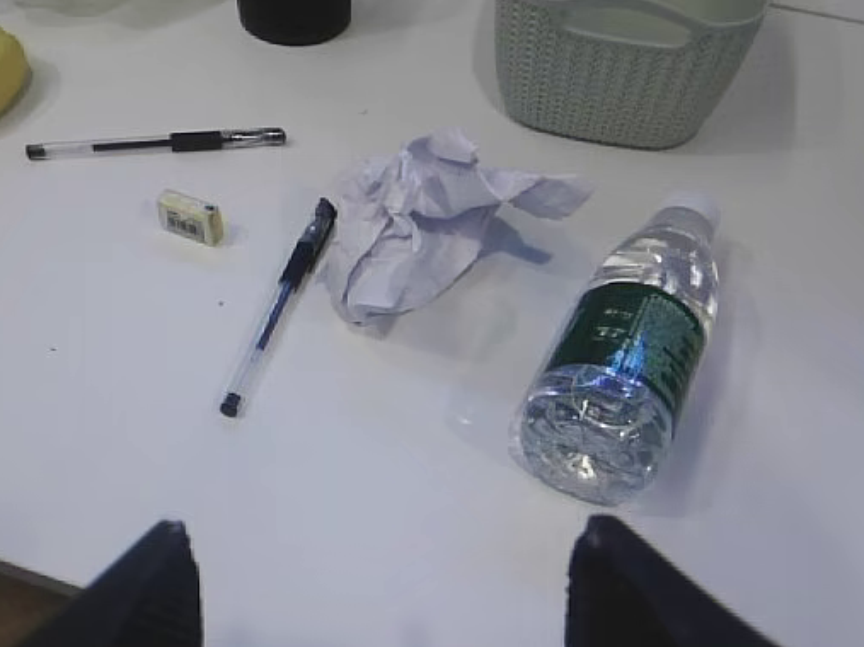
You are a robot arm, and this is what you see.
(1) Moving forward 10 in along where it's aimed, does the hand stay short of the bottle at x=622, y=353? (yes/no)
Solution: no
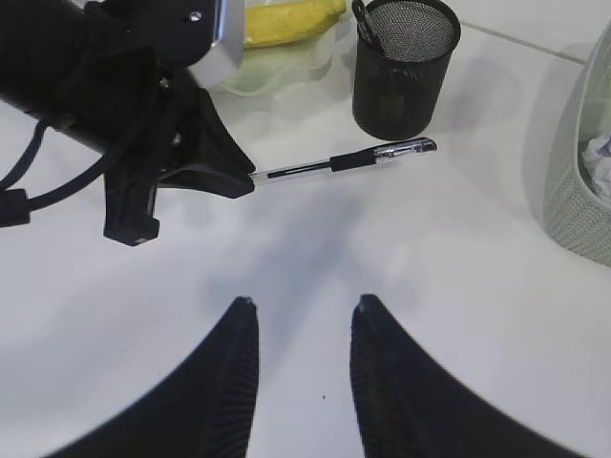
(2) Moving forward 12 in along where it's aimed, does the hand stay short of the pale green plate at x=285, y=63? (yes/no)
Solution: yes
